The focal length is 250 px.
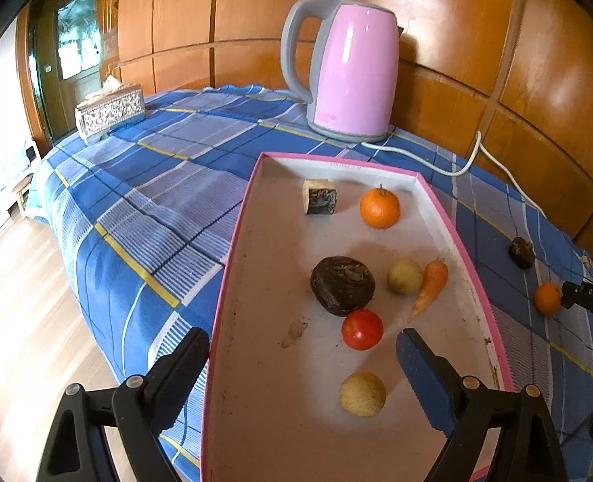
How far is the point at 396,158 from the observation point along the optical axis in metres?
0.349

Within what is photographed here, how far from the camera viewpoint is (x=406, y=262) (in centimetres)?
17.2

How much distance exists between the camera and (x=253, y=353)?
0.459 feet

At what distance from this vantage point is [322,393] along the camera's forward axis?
4.92 inches

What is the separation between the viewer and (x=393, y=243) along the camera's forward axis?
0.708 ft

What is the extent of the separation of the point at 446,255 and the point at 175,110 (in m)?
0.625

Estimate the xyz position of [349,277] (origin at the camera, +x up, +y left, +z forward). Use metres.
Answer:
(-0.023, -0.034, 0.156)

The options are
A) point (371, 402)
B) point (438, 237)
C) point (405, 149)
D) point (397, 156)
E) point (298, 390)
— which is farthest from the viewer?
point (405, 149)

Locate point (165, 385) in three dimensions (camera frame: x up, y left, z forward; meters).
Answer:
(-0.046, 0.043, 0.062)

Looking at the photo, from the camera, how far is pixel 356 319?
0.138 meters

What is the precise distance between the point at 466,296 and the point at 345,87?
32.0 centimetres

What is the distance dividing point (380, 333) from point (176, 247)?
172 millimetres

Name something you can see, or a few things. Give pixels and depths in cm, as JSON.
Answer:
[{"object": "pink kettle", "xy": [353, 70], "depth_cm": 29.4}, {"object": "dark cut chunk", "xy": [320, 196], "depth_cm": 21.2}, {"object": "tan ball", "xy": [363, 393], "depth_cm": 10.7}, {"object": "checked cloth", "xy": [142, 203], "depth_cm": 23.5}, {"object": "carrot", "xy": [429, 288], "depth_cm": 16.7}, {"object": "dark round root", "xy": [342, 285], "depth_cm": 15.2}]

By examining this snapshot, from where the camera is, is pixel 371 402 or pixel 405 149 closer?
pixel 371 402

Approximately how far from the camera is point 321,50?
0.958 feet

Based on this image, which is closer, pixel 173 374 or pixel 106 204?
pixel 173 374

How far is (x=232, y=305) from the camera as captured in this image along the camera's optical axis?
0.153 m

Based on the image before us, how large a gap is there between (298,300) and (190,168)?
0.233 metres
